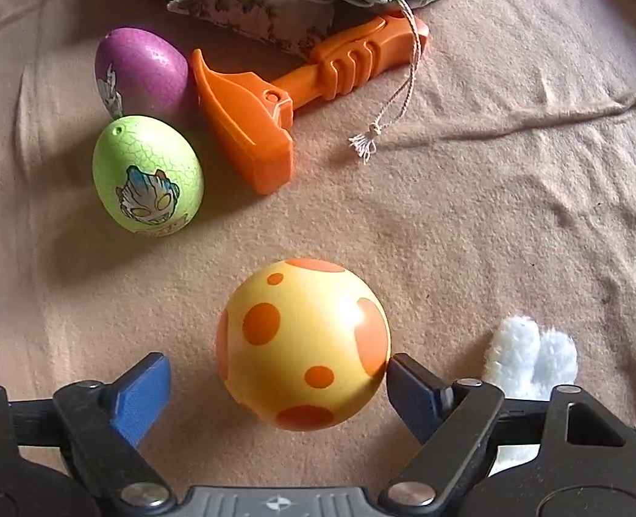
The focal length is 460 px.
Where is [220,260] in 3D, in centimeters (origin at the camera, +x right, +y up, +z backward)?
(-4.7, -0.1, -21.7)

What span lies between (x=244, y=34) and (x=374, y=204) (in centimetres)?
12.9

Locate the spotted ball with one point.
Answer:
[303, 343]

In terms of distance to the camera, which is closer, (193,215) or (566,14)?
(193,215)

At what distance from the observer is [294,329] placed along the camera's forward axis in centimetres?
13.3

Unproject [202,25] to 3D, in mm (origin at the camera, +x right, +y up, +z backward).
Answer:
(-72, 151, -260)

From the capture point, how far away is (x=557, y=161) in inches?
9.27

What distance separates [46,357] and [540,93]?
323 mm

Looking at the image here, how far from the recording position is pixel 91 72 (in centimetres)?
25.0

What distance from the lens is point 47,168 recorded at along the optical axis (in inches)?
9.08

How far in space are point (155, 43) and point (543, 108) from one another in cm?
22.0

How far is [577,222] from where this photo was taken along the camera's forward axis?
224 millimetres

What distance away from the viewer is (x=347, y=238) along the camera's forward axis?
0.727 ft

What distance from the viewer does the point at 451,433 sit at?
0.080m

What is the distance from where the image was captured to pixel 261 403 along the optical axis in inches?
5.39

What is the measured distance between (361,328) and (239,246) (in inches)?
3.93

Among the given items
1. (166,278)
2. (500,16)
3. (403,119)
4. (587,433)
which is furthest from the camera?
(500,16)

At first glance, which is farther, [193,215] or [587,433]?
[193,215]
